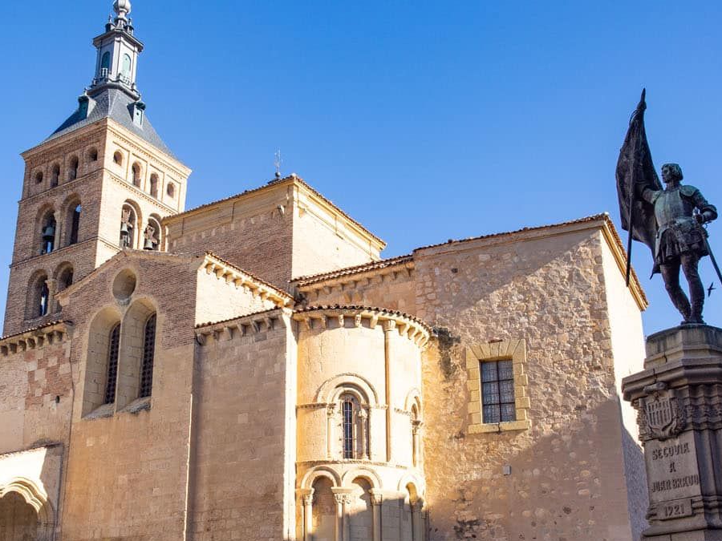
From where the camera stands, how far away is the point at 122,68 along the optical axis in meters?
48.3

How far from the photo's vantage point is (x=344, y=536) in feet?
68.4

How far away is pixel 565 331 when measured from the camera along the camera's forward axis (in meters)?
23.5

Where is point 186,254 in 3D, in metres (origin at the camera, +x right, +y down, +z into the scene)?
(-4.86, -0.45, 25.28)

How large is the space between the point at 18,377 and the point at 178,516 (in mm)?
9402

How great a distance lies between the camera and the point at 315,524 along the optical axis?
21.3 metres

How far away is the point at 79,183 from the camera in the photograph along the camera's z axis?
139 feet

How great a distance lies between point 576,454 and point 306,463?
644 cm

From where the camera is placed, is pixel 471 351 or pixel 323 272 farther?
pixel 323 272

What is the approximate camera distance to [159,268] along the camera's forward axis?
2603 centimetres

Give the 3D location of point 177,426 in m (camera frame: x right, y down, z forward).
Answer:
(-4.77, 4.07, 23.44)

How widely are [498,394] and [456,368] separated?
1.29 meters

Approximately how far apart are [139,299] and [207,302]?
8.38ft

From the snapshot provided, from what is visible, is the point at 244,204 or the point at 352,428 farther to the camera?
the point at 244,204

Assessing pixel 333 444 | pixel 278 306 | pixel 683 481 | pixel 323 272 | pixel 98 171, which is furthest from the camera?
pixel 98 171

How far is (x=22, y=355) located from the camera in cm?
2894

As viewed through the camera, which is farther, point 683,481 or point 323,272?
point 323,272

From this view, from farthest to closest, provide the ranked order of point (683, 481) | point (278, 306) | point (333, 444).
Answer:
1. point (278, 306)
2. point (333, 444)
3. point (683, 481)

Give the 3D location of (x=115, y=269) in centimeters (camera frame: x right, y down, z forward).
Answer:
(-742, -3, 2732)

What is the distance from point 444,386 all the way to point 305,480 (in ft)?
15.5

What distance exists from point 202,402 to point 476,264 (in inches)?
323

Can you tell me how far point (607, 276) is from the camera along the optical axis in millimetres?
24094

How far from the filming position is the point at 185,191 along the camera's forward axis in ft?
155
